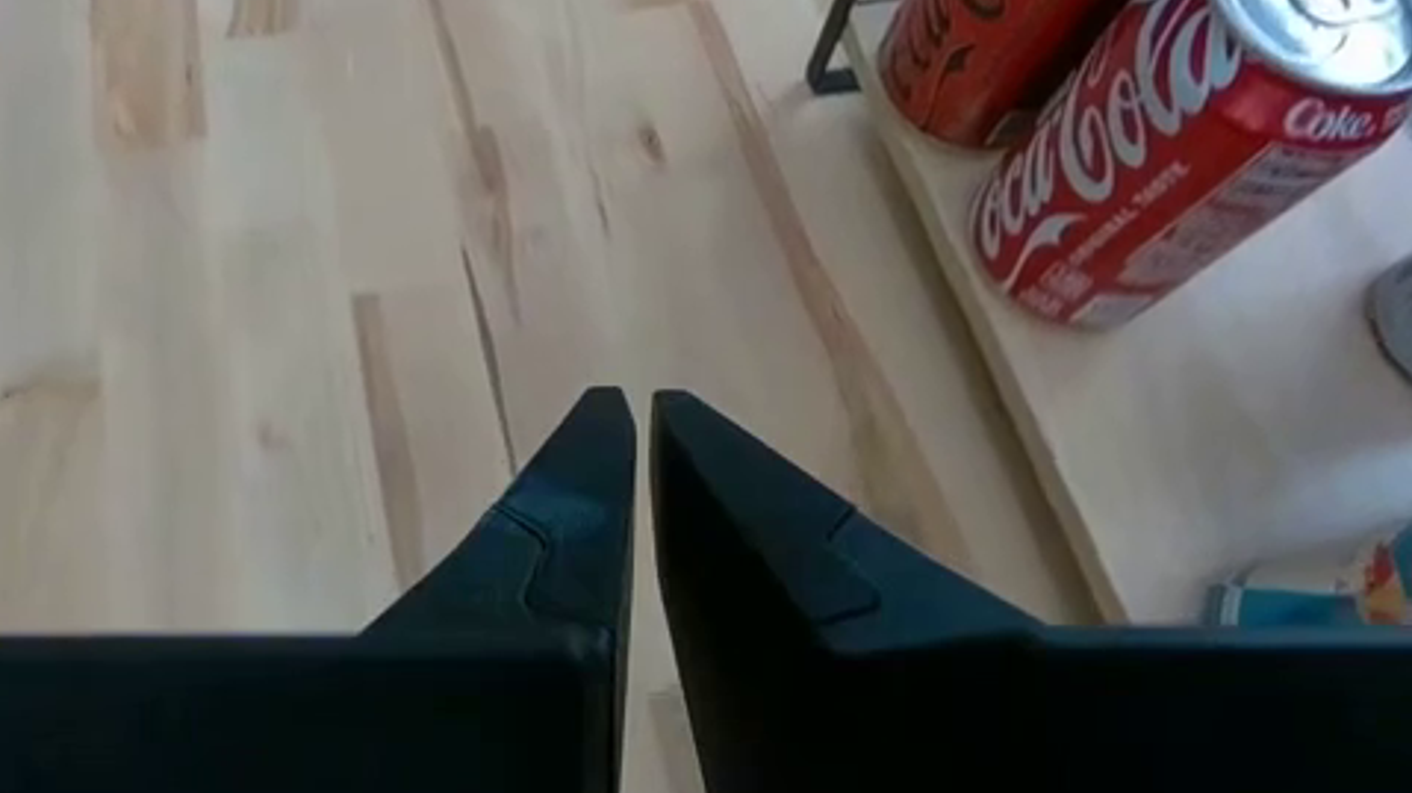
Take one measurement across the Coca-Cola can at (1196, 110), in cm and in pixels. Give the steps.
Actual size ≈ 6.3 cm
Opposite edges: (1126, 9), (1271, 217)
Apparent size = sqrt((1271 - 1126)^2 + (217 - 9)^2) = 254 px
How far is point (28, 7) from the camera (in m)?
0.40
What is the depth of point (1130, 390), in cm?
30.3
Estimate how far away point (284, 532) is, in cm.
31.2
